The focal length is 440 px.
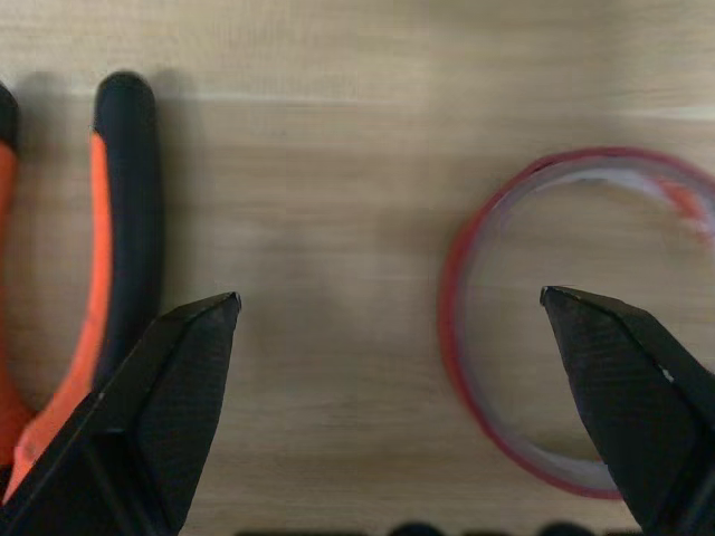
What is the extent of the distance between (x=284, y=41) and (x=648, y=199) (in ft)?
0.387

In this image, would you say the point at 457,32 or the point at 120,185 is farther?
the point at 457,32

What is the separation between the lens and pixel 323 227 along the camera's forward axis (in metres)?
0.123

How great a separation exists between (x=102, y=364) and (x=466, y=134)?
114 mm

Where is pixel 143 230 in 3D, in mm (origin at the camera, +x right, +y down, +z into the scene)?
(-52, -9, 109)

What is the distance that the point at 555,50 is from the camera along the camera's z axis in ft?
0.436

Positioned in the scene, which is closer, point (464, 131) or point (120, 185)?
point (120, 185)

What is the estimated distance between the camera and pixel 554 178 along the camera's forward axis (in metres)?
0.127

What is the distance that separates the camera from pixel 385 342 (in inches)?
4.67

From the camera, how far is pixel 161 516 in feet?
0.213

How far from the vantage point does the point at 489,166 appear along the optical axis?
0.418 ft

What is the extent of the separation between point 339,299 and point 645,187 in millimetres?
97

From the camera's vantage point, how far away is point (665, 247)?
127 mm

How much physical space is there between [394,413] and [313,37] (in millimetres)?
110

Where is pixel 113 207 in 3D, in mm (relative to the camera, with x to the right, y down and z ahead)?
(-59, -15, 107)

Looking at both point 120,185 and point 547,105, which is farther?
point 547,105

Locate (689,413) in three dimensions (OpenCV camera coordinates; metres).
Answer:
(0.047, 0.021, 0.060)

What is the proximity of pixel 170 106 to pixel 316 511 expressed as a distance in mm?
119

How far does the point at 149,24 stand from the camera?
0.416 ft

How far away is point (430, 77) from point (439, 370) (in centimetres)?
8.5

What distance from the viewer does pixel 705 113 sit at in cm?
13.3
